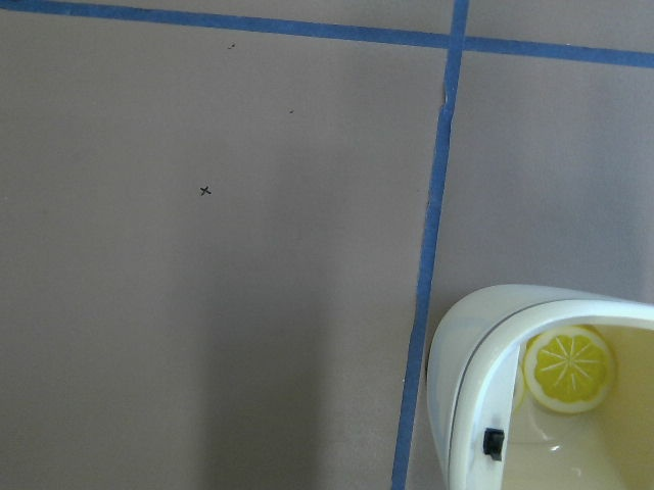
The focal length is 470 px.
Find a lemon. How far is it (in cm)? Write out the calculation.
Position in the image: (568, 366)
Endpoints: (523, 369), (614, 369)
Size in the image = 614 − 523 = 91 px
Actual size ≈ 6.0 cm
Depth = focal length × actual size ÷ size in the image = 470 × 6.0 ÷ 91 = 31.0 cm
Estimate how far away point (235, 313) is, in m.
0.349
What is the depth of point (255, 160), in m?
0.346
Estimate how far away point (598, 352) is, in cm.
31.8
